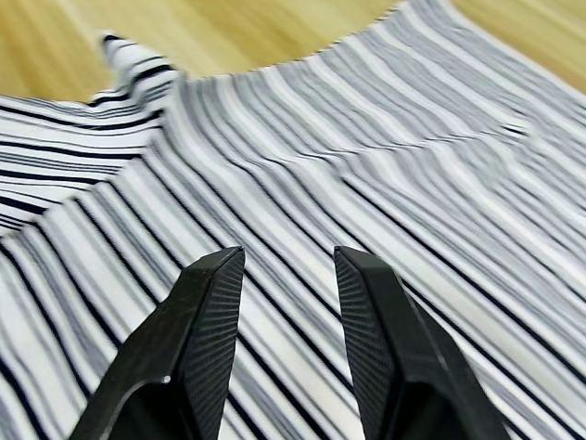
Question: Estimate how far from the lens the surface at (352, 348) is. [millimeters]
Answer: Roughly 77 mm

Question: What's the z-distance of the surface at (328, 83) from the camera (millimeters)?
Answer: Roughly 253 mm

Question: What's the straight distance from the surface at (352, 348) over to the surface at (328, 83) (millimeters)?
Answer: Roughly 235 mm

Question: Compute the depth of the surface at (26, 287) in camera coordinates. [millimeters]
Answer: Roughly 158 mm

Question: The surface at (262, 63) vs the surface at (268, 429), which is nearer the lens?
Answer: The surface at (268, 429)

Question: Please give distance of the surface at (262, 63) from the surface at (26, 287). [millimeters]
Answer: Roughly 235 mm

